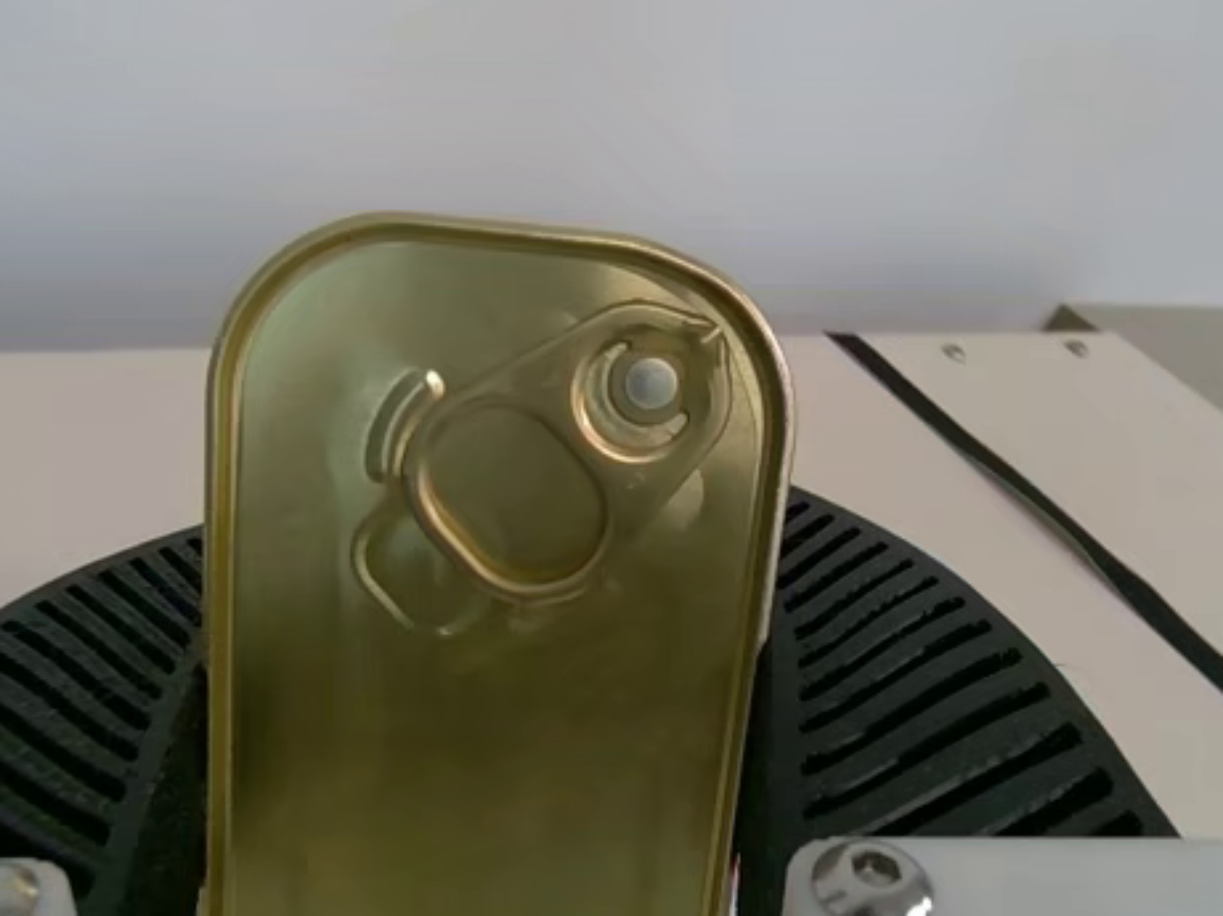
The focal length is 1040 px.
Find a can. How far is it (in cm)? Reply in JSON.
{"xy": [500, 442], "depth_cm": 9.5}
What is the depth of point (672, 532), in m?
0.096
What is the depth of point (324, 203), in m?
0.394
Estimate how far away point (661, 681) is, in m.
0.098
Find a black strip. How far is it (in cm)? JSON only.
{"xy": [1142, 598], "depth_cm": 45.0}
